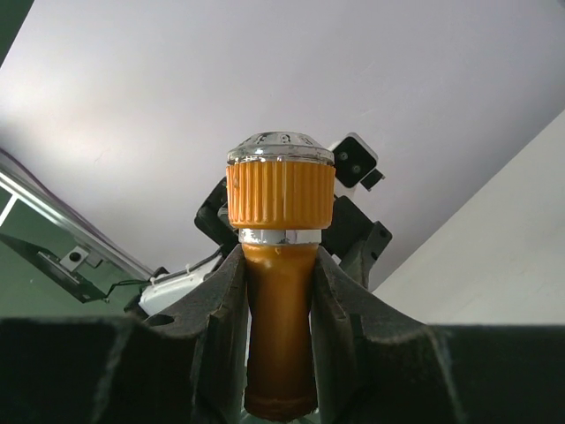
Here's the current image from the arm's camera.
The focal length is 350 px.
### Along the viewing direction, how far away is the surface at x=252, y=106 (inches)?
28.6

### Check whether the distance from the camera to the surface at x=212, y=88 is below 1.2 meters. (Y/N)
Y

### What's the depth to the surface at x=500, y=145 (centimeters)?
73.5

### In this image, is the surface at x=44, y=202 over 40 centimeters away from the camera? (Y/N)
Y

